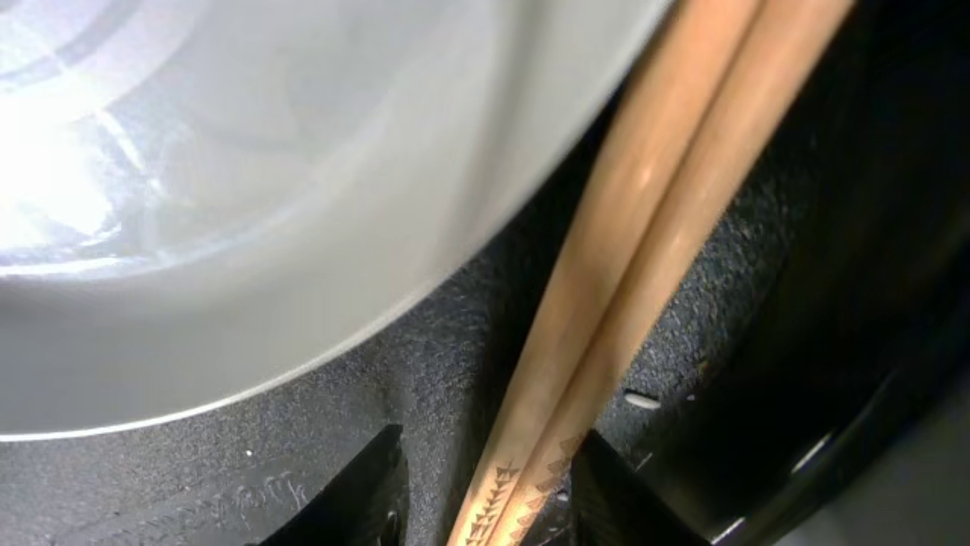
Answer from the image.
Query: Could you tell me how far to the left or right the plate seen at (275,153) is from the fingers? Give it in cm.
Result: Left 2.9 cm.
